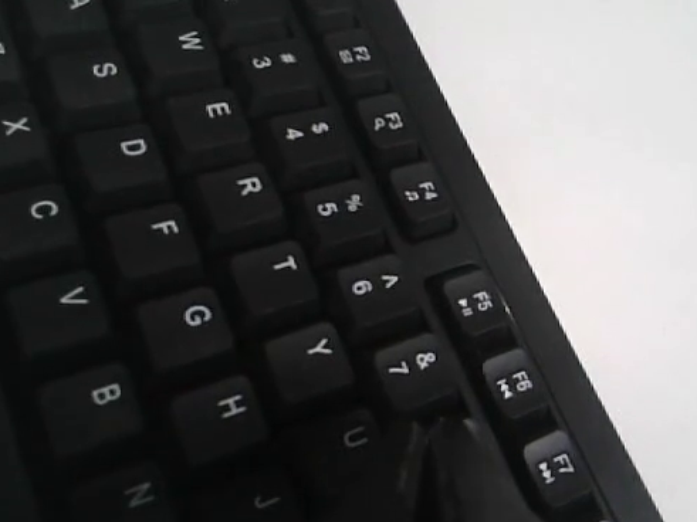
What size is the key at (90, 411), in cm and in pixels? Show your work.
True size ≈ 1.4 cm
Endpoints: (79, 374), (103, 452)
Apparent size = sqrt((103 - 79)^2 + (452 - 374)^2) = 82 px
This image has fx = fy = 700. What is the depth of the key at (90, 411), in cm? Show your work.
Depth = focal length * true size / apparent size = 700 * 1.4 / 82 = 12.0 cm
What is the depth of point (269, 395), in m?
0.131
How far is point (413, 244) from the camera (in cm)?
15.3
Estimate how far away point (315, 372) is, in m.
0.134
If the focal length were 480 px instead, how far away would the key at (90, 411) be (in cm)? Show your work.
Depth = focal length * true size / apparent size = 480 * 1.4 / 82 = 8.2 cm
